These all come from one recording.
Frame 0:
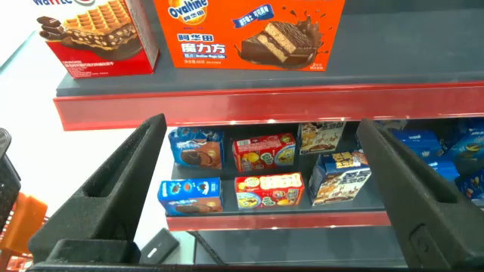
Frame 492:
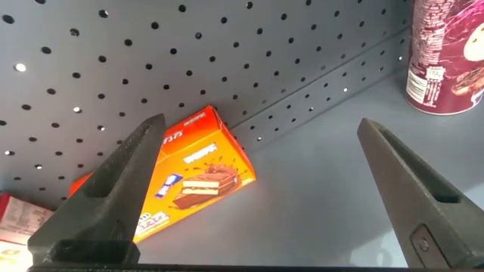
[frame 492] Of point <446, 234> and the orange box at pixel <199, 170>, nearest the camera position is point <446, 234>.
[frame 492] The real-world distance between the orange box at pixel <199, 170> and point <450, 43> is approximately 26.0 centimetres.
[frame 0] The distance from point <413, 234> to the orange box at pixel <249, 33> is 18.9 centimetres.
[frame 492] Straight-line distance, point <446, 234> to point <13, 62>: 28.4 centimetres.
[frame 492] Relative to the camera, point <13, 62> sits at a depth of 19.8 centimetres.
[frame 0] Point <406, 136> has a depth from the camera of 54.4 centimetres.
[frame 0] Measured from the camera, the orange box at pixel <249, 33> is 21.7 centimetres away.
